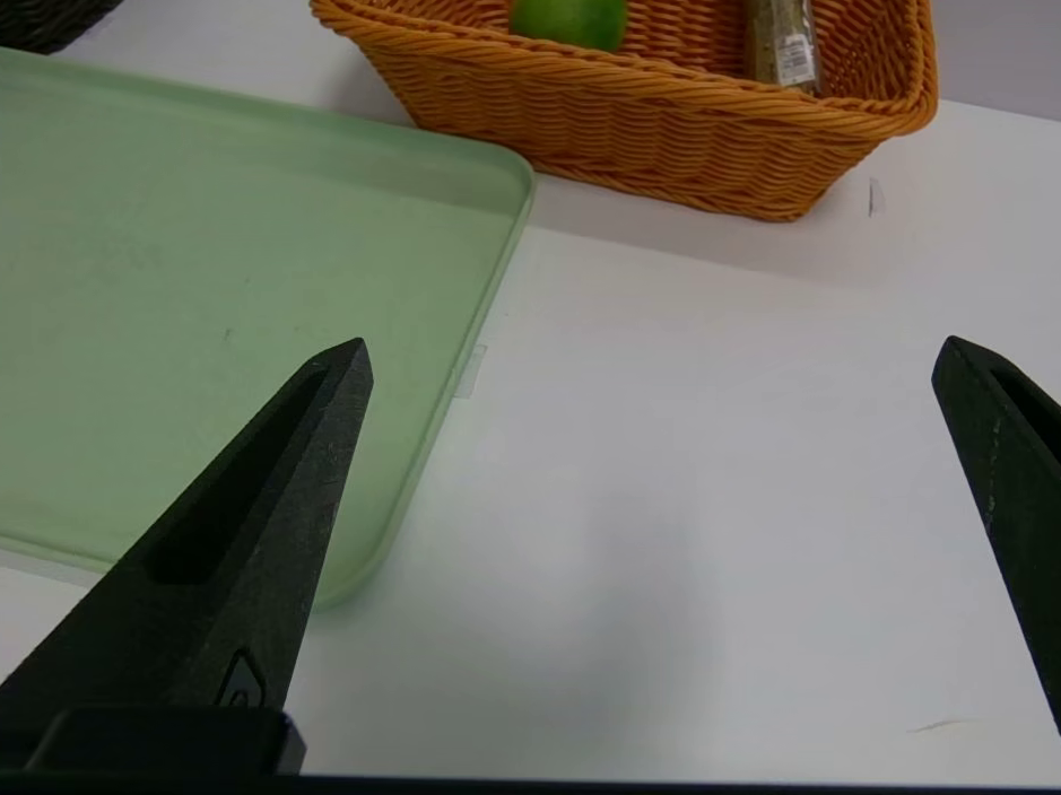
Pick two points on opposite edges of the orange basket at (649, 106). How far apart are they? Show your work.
True span ≈ 26.1 cm
Edge pixels: (401, 101), (936, 101)
Span in pixels = 936 − 401 = 535 px
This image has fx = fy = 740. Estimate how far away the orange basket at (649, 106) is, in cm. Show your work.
Distance = focal length × true span / span in pixels = 740 × 26.1 / 535 = 36.1 cm
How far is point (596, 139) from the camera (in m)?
0.375
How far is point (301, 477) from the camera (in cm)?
9.5
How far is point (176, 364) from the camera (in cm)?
31.0
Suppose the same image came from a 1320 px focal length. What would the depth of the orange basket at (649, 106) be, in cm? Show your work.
Distance = focal length × true span / span in pixels = 1320 × 26.1 / 535 = 64.4 cm
